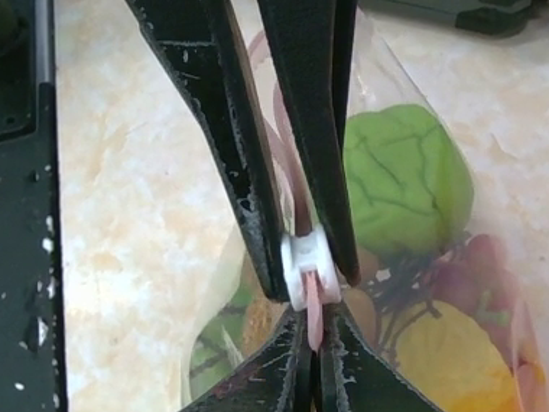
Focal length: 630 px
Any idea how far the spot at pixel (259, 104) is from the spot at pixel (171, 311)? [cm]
31.0

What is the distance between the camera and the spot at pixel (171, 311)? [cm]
40.3

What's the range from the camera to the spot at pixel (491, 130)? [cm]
42.2

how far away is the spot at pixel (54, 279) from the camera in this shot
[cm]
42.8

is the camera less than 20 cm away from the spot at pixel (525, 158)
No.

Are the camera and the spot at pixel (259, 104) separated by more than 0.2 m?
No.

